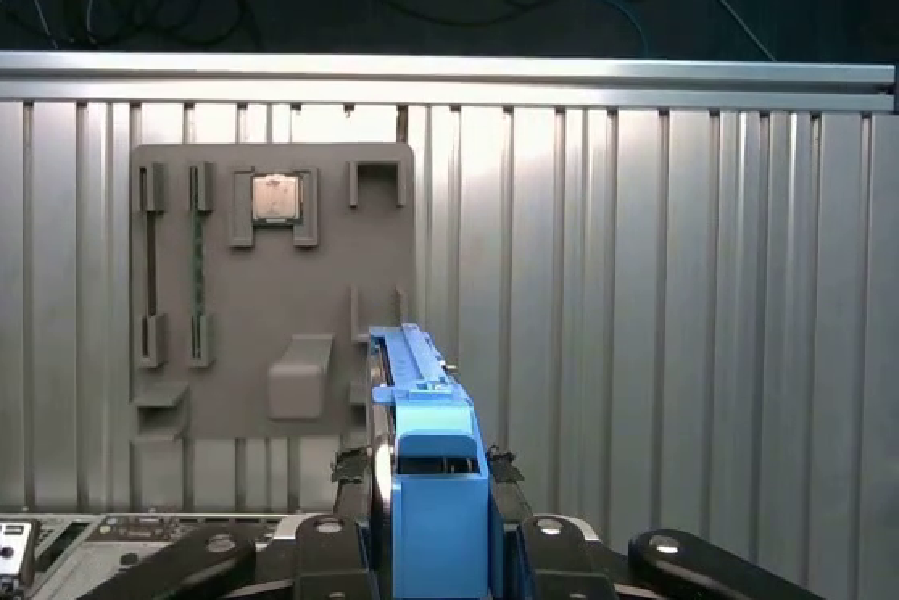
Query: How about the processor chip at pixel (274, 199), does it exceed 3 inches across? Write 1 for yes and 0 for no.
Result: 0
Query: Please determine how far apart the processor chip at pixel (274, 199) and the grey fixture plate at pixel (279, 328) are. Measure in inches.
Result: Approximately 3.7 inches
